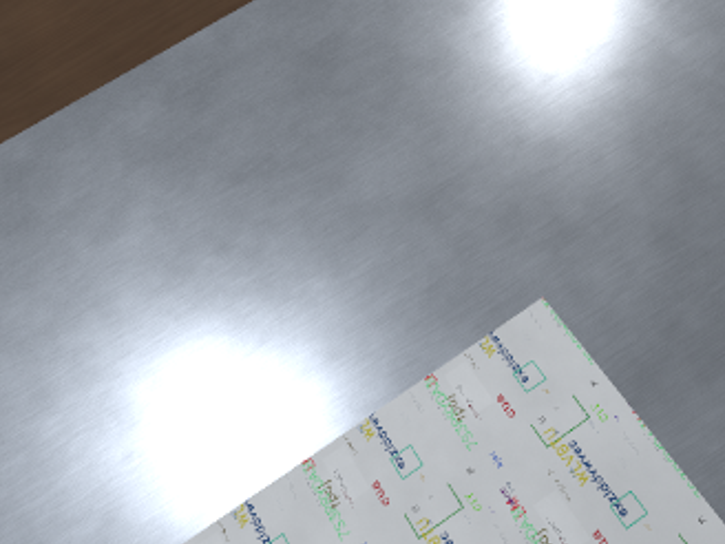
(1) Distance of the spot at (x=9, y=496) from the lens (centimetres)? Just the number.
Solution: 39.0
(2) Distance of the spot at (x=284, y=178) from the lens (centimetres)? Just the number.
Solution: 42.9
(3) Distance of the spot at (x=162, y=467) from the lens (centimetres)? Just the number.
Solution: 37.3
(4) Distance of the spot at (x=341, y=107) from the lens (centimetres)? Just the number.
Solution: 44.0
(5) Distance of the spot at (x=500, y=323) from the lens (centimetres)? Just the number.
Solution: 35.6
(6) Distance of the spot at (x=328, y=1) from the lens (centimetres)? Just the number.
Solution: 48.0
